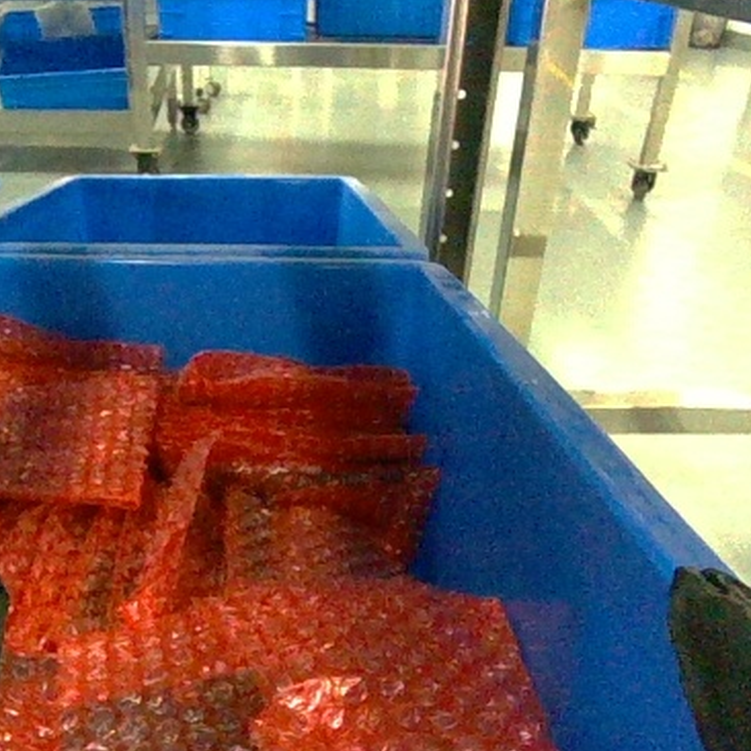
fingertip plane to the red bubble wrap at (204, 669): 118 millimetres
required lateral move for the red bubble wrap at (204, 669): left
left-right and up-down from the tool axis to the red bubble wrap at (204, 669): left: 28 millimetres, down: 138 millimetres
